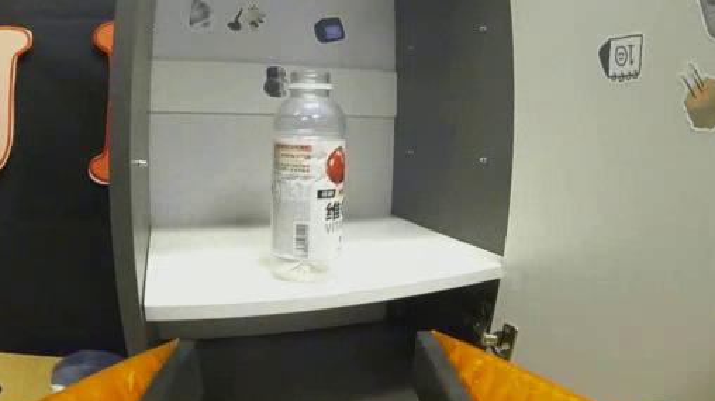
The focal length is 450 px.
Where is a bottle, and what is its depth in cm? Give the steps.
Location: (313, 123)
Endpoints: (274, 173), (344, 175)
Size in pixels = sqrt((344 - 274)^2 + (175 - 173)^2) = 70 px
Physical size: about 5.9 cm
Depth = focal length * physical size / size in pixels = 450 * 5.9 / 70 = 37.9 cm
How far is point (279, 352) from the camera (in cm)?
54.1
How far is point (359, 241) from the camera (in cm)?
50.0
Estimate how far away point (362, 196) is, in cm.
64.0
